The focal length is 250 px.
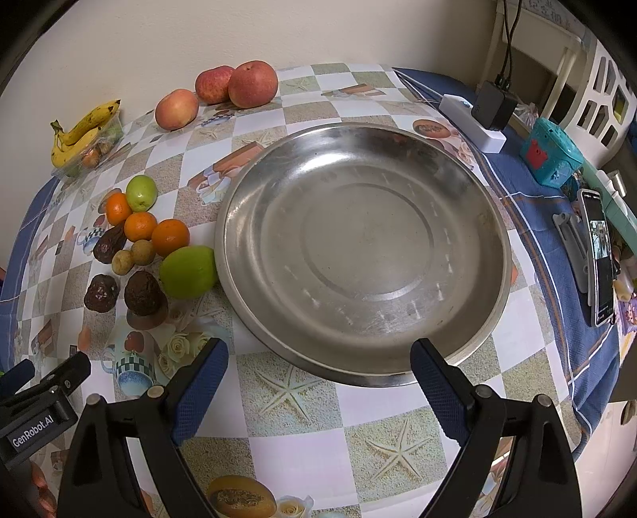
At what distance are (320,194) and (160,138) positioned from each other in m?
0.297

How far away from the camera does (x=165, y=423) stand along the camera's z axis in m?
0.056

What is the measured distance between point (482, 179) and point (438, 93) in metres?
0.211

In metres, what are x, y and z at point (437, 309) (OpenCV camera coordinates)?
(0.091, 0.027, 0.169)

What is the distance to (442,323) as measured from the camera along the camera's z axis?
0.162 metres

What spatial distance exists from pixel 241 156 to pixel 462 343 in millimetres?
269

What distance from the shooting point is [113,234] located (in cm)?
18.9

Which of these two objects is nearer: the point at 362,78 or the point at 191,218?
the point at 191,218

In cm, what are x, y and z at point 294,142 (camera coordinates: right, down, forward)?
(-2.1, -12.3, 20.6)

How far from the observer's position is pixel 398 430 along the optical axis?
136 mm

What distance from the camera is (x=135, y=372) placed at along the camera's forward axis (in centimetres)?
15.4

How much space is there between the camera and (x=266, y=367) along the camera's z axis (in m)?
0.159

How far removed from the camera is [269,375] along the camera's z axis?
0.514 ft

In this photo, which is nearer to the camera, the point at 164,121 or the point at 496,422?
the point at 496,422

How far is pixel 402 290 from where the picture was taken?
177 mm

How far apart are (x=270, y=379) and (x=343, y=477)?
0.089 meters

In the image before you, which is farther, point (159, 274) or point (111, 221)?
point (111, 221)
